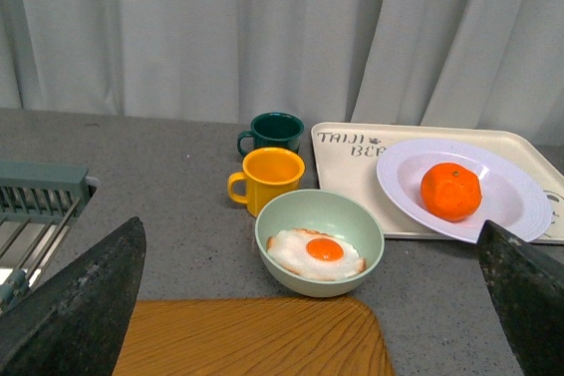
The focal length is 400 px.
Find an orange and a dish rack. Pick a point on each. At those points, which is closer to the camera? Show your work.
Orange: pixel (450, 190), depth ≈ 49.2 cm
Dish rack: pixel (4, 222), depth ≈ 57.9 cm
Comparison: 49.2 < 57.9
Closer to the camera: orange
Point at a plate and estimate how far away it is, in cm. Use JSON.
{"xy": [511, 204], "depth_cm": 55.0}
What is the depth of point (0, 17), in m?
0.65
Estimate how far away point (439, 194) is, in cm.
49.7
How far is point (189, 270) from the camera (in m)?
0.44
